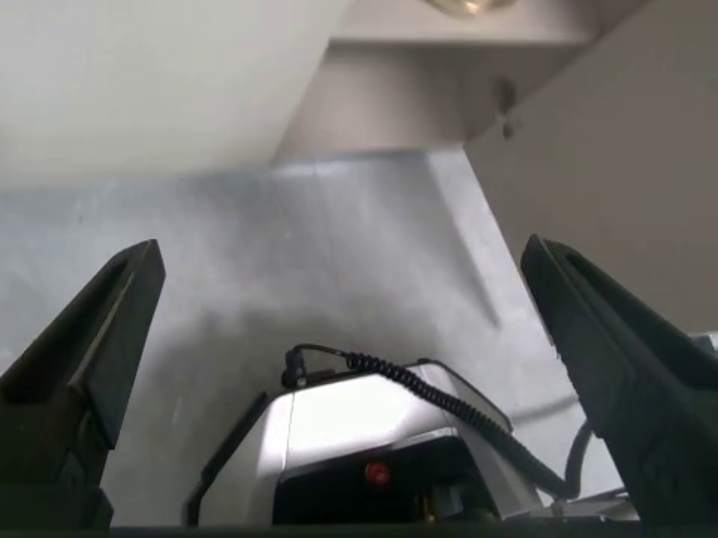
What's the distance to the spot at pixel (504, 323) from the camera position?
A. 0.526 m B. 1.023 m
B.
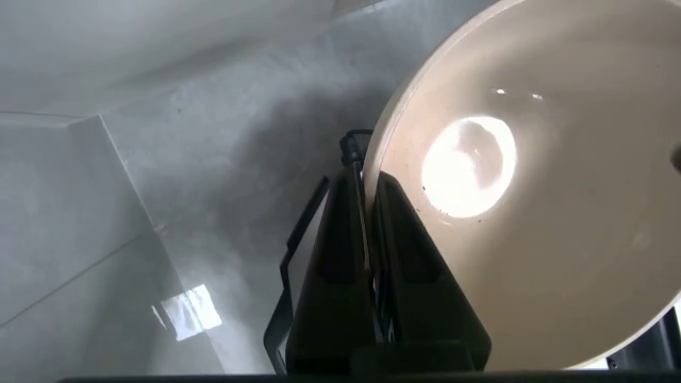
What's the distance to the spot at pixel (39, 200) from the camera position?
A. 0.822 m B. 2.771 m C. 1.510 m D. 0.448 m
D.
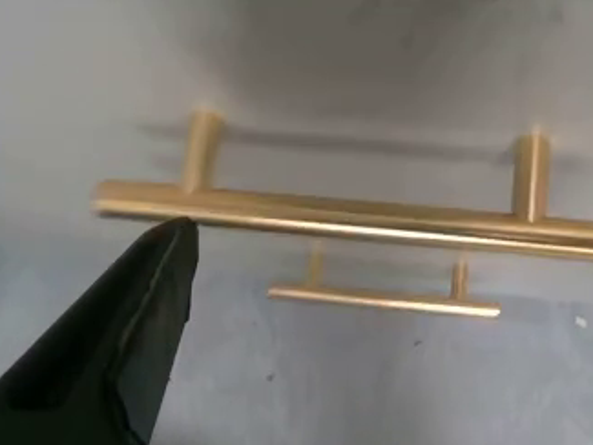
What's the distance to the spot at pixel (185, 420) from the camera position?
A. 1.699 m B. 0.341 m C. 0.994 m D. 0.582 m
D.
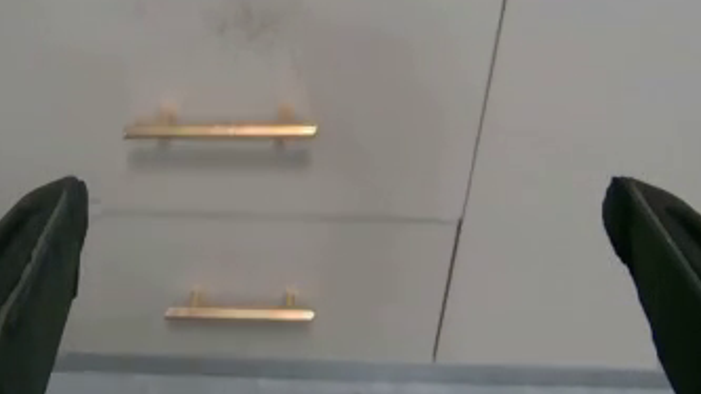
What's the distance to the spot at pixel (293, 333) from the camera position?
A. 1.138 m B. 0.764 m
B.
